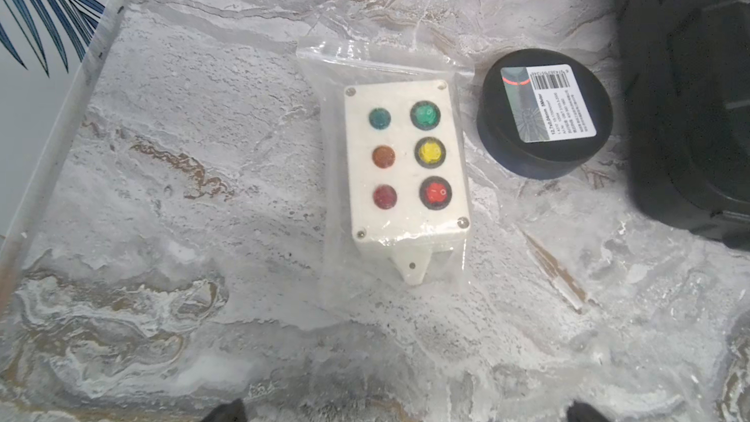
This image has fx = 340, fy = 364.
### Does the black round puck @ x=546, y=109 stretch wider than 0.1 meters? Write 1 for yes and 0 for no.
0

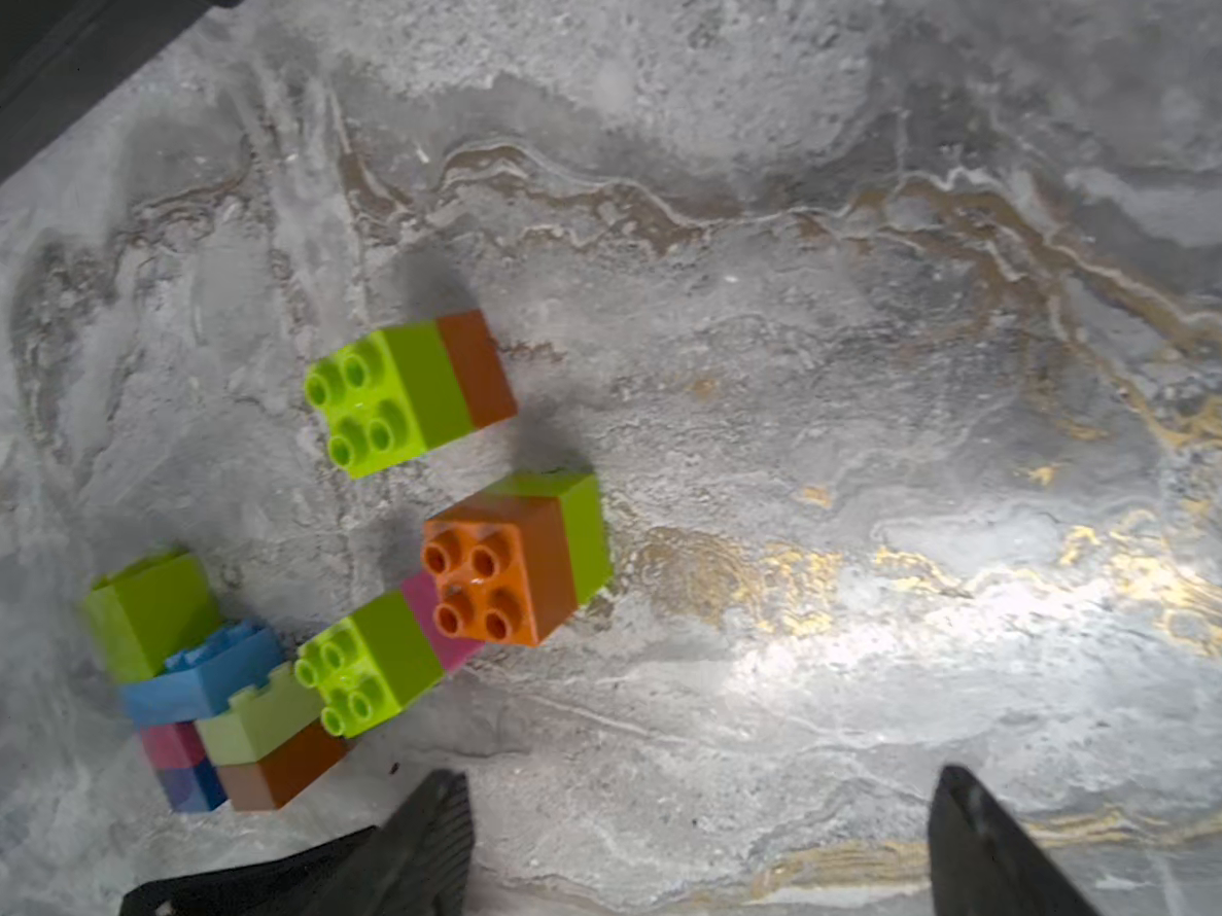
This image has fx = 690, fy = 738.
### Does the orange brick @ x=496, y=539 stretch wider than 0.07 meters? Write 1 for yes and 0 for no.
0

